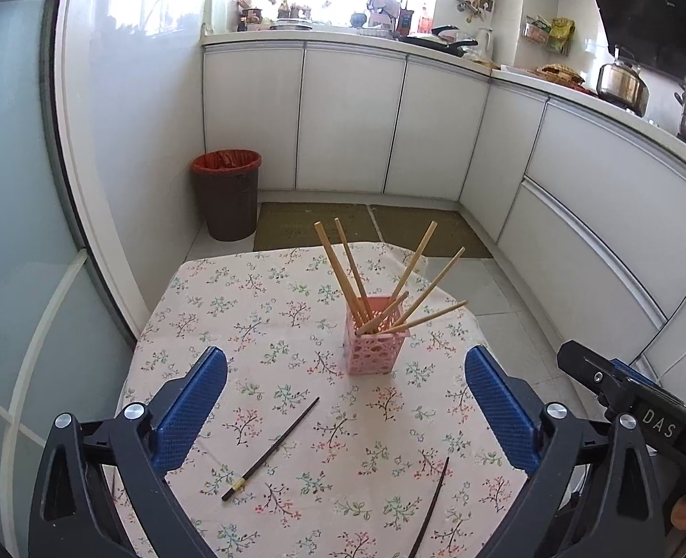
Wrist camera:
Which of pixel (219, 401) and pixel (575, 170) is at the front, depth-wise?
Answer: Pixel (219, 401).
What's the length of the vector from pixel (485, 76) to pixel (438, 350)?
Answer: Around 119.5 cm.
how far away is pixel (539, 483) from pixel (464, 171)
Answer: Around 145.0 cm.
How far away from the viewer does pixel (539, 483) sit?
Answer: Around 4.4 cm.
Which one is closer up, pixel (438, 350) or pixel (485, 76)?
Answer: Pixel (438, 350).
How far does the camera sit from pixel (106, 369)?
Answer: Around 33.7 cm.
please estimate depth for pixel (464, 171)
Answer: Around 126.7 cm.
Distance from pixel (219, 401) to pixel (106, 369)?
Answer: Around 20.4 cm.
